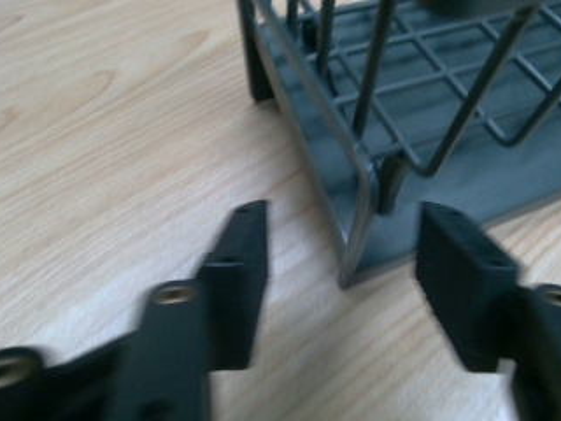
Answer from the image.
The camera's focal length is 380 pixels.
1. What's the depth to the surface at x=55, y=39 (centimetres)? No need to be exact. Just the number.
19
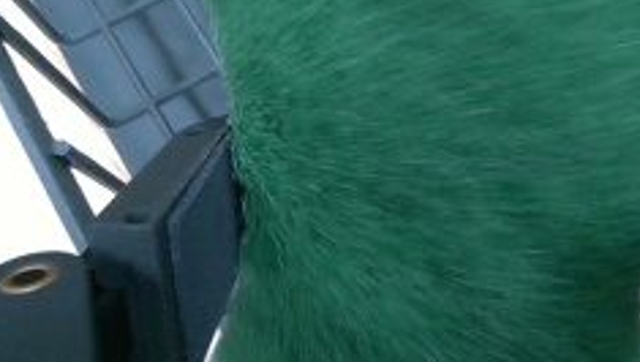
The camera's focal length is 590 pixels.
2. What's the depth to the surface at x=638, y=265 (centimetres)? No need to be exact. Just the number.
8
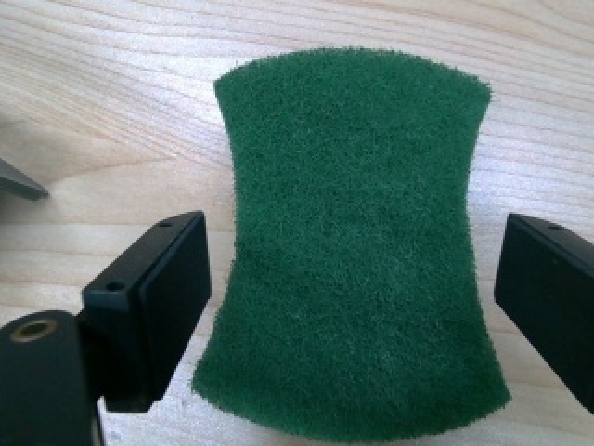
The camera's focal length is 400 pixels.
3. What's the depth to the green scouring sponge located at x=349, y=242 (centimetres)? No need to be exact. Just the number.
10
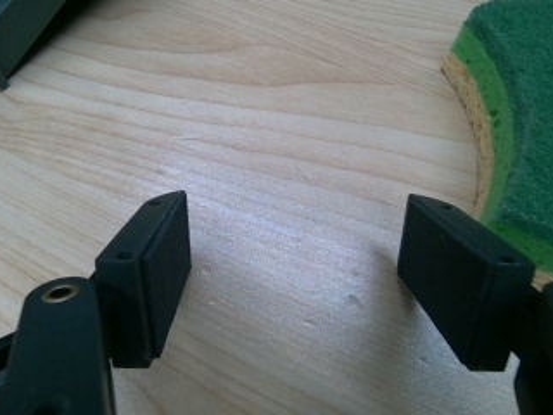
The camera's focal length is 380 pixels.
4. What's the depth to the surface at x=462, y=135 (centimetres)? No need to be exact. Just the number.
13
